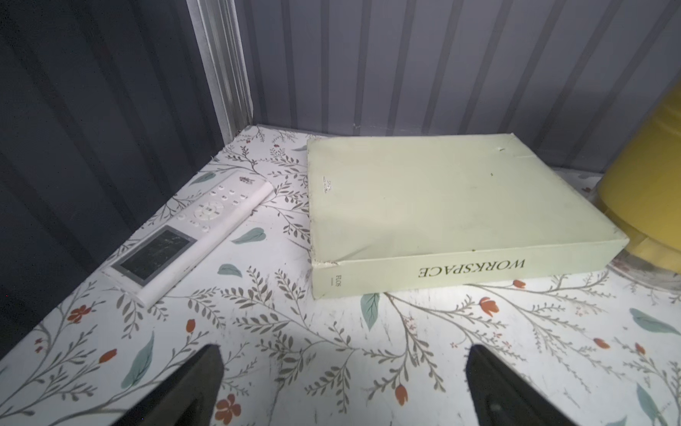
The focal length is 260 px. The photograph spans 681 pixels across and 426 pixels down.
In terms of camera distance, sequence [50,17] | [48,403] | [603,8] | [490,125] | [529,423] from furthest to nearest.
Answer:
1. [490,125]
2. [603,8]
3. [50,17]
4. [48,403]
5. [529,423]

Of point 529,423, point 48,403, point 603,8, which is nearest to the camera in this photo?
point 529,423

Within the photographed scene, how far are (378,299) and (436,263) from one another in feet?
0.180

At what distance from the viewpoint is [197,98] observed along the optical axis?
1.253ft

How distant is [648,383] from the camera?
0.177m

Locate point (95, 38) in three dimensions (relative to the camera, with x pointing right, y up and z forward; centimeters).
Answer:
(-23.1, 15.4, 24.2)

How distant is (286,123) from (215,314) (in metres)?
0.348

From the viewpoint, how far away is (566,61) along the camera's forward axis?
32.8 centimetres

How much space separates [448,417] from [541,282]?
14.8 centimetres

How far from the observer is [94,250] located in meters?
0.272

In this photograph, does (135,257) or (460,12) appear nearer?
(135,257)

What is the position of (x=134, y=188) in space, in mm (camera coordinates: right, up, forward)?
(-243, 28, 305)

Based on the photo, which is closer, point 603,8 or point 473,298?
point 473,298

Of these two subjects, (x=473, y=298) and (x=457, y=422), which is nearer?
(x=457, y=422)

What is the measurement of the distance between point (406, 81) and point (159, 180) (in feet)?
1.213

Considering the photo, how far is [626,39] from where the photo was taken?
30.3 cm

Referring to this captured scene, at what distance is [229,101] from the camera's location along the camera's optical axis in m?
0.428

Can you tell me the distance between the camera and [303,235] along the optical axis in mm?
258

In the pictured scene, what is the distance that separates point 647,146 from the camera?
0.206 meters

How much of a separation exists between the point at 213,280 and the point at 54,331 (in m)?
0.106

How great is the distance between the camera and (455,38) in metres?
0.339

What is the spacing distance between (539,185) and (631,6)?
230 mm

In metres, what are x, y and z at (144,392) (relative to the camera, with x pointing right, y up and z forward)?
(-0.123, -0.105, 0.164)
